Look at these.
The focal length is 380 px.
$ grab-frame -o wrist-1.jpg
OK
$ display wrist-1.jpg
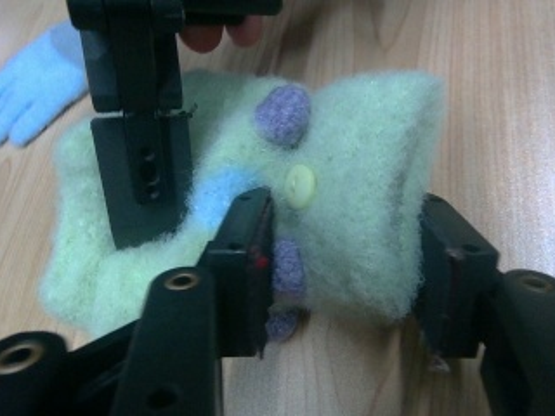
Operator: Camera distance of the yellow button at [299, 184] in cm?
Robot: 9.0cm
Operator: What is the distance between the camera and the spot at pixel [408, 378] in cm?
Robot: 9.4cm
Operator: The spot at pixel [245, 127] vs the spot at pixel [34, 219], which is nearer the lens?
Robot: the spot at pixel [245, 127]
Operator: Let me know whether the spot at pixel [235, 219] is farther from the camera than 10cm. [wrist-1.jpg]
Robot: no
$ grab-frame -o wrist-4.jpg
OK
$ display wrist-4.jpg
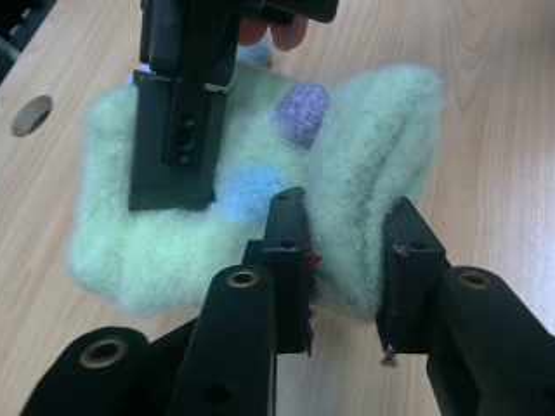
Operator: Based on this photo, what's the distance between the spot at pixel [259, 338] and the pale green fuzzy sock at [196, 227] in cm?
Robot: 5.4cm
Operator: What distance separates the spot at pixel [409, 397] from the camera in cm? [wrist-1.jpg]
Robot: 9.2cm
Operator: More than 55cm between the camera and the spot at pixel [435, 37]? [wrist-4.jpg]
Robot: no
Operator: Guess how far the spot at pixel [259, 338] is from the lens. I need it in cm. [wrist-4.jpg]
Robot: 5.4cm
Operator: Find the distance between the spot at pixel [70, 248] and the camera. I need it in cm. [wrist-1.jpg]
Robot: 10.2cm
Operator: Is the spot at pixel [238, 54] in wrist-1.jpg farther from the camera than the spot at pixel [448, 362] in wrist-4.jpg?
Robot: yes
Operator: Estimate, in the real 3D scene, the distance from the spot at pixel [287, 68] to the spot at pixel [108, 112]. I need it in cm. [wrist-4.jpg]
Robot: 19.2cm
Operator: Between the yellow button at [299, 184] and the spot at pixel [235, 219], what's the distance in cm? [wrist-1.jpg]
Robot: 1.8cm
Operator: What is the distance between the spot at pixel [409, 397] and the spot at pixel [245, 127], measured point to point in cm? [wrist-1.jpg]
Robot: 8.1cm
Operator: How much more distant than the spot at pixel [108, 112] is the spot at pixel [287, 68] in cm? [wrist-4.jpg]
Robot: 16.7cm
